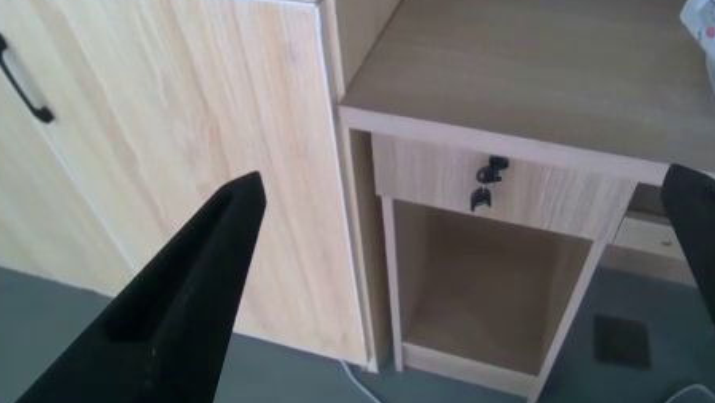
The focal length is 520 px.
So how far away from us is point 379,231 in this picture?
Estimated at 71.9 centimeters.
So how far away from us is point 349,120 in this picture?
Estimated at 52.6 centimeters.
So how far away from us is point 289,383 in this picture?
Estimated at 98.5 centimeters.
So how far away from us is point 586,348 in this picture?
Estimated at 95.8 centimeters.
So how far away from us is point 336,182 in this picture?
Estimated at 59.8 centimeters.
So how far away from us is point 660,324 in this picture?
Estimated at 97.0 centimeters.
